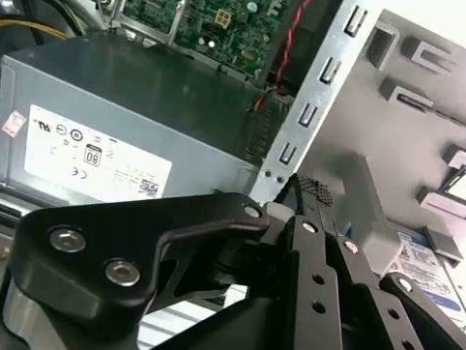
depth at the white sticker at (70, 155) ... 21.3 centimeters
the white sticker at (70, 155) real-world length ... 7.8 centimeters
